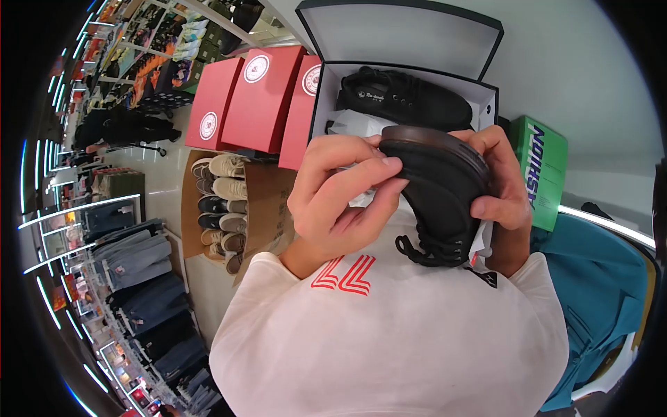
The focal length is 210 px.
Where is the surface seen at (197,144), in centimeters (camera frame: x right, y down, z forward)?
(-52.5, -23.8, 59.9)

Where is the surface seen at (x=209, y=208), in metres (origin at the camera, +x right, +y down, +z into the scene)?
(-0.753, -0.016, 1.019)

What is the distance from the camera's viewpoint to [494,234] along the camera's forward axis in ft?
0.892

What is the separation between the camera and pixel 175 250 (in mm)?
2181

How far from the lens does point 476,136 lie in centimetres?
15.7

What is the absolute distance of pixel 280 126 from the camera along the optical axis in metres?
0.519

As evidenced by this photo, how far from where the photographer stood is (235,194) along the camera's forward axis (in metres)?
0.925

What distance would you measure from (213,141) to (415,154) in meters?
0.679

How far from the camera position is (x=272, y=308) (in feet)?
0.733

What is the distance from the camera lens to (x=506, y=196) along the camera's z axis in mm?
171

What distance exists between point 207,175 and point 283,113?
0.700 meters

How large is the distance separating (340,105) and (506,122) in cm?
60.7

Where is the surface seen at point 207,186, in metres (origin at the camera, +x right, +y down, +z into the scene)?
(-0.731, -0.132, 0.958)

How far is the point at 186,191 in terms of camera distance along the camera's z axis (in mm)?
939

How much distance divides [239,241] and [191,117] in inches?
26.46

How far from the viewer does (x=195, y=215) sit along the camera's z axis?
1.037 metres
